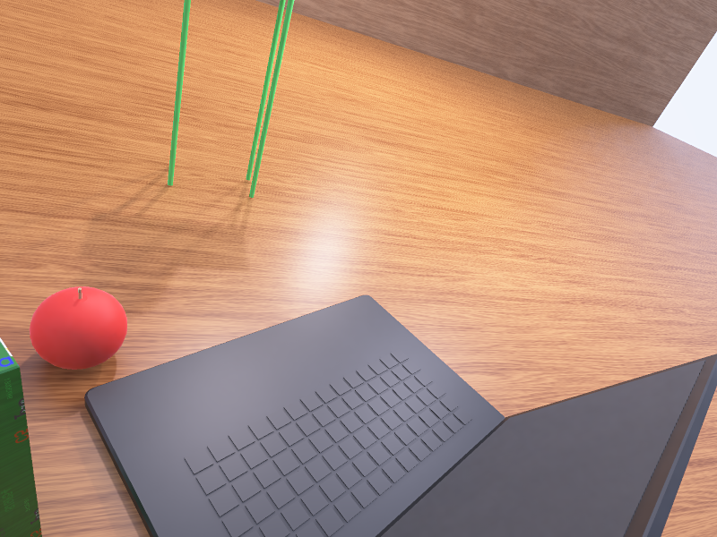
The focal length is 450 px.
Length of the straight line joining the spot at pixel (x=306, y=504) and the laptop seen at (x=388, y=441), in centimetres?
10.1 cm
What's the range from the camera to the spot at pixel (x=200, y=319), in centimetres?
It's 48.9 cm away.
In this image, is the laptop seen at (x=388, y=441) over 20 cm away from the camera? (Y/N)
Y
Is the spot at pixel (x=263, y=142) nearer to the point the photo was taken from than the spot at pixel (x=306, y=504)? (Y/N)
N
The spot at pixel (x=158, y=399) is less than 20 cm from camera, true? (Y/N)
N
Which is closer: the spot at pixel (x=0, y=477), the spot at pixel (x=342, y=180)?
The spot at pixel (x=0, y=477) is nearer.
